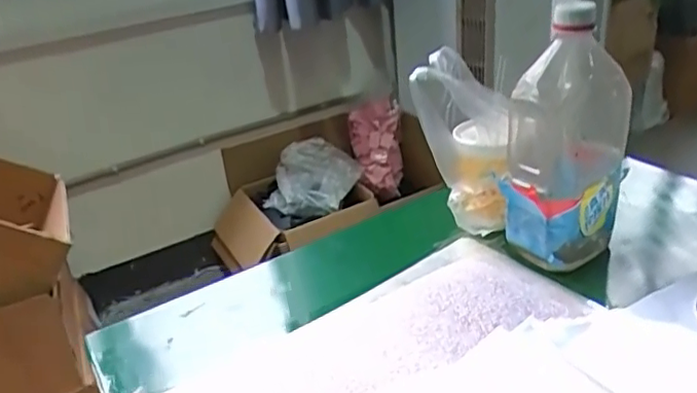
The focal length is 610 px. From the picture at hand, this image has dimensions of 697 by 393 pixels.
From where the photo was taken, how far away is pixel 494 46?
1696 mm

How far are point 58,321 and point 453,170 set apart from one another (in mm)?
989

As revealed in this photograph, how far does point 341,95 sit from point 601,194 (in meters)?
1.833

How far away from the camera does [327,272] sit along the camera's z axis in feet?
1.931

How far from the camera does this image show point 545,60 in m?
0.485

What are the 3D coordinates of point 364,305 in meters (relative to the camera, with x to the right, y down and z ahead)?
(0.013, 0.092, 0.517)

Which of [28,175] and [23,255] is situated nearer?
[23,255]

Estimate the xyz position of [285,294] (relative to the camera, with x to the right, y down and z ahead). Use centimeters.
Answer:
(-6.0, 9.3, 58.1)

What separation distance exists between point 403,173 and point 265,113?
56.8cm

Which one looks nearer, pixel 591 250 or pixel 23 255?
pixel 591 250

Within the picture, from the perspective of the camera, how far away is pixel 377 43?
6.919 ft

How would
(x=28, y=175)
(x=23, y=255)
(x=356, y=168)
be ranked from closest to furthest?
(x=23, y=255) → (x=28, y=175) → (x=356, y=168)

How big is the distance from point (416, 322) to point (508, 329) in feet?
0.225

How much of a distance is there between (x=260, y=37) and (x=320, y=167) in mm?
513

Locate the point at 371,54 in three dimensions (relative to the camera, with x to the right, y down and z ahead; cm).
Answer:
(8.1, -49.9, 214.8)

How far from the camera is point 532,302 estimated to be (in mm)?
484

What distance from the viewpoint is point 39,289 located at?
3.987ft

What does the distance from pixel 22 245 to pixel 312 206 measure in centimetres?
87.0

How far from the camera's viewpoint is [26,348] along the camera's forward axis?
1230 mm

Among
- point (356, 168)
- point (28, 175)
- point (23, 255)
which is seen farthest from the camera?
point (356, 168)

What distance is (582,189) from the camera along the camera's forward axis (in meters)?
0.495

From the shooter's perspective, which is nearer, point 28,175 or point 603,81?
point 603,81

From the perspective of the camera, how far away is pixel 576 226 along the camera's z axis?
0.509 m
